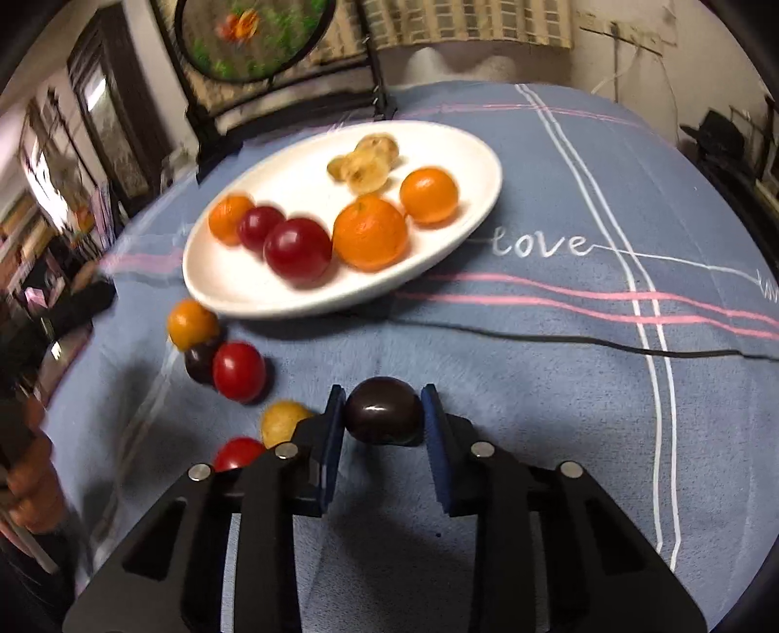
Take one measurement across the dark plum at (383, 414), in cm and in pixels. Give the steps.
True size ≈ 2.7 cm
Opposite edges: (383, 376), (383, 445)
Apparent size = 445 − 376 = 69 px
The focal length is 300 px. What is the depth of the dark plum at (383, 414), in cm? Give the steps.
Distance from the camera = focal length × true size ÷ apparent size = 300 × 2.7 ÷ 69 = 11.7 cm
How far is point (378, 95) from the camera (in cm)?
32.6
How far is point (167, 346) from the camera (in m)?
0.186
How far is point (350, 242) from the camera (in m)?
0.158
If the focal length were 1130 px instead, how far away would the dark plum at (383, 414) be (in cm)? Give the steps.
Distance from the camera = focal length × true size ÷ apparent size = 1130 × 2.7 ÷ 69 = 44.2 cm
